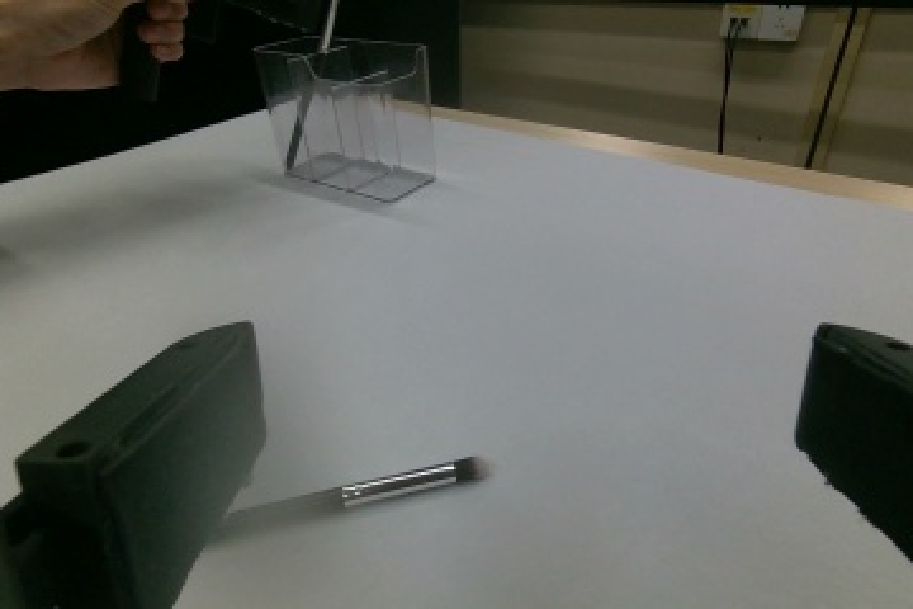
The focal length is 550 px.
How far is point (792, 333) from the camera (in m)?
0.263
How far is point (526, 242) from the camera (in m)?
0.350
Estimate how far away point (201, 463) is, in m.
0.070
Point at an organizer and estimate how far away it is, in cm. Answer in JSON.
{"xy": [353, 120], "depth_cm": 38.5}
